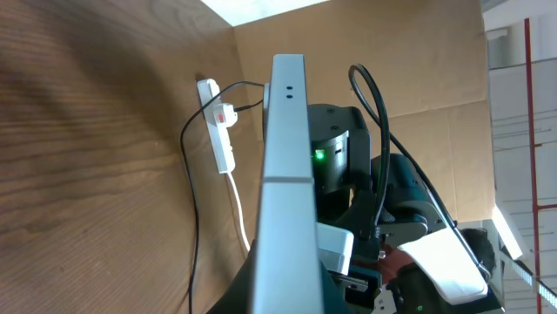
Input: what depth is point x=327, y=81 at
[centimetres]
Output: Somewhere near 96.0 cm.
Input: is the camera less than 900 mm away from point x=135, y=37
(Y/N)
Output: Y
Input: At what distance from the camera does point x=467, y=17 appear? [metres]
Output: That's 0.857 m.
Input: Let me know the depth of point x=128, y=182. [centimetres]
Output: 34.1 cm or so.
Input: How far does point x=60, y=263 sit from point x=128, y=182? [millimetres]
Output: Around 117 mm.
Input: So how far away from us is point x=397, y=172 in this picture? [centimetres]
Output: 27.7 cm or so.
